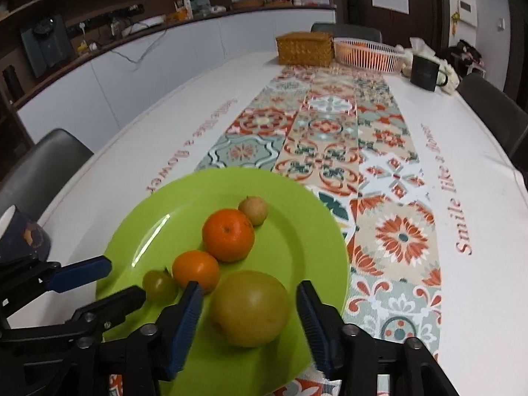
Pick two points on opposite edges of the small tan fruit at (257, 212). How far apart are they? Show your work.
Real span ≈ 2.4 cm
Edge pixels: (245, 198), (264, 220)
Apparent span = √((264 − 245)² + (220 − 198)²) = 29 px
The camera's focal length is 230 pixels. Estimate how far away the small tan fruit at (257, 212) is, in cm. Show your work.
Distance = focal length × real span ÷ apparent span = 230 × 2.4 ÷ 29 = 19.0 cm
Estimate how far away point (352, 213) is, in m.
0.204
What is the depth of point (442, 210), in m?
0.187
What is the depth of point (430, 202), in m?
0.196
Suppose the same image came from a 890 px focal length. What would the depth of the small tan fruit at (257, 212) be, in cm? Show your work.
Distance = focal length × real span ÷ apparent span = 890 × 2.4 ÷ 29 = 73.7 cm
